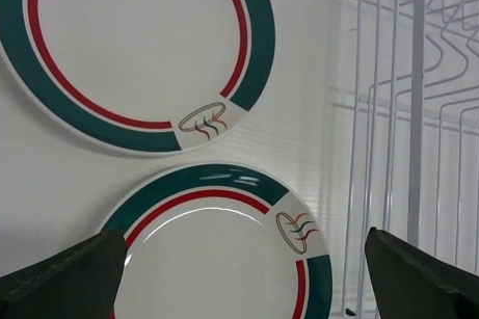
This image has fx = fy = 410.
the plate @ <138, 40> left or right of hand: Left
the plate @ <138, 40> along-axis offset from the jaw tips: 20 centimeters
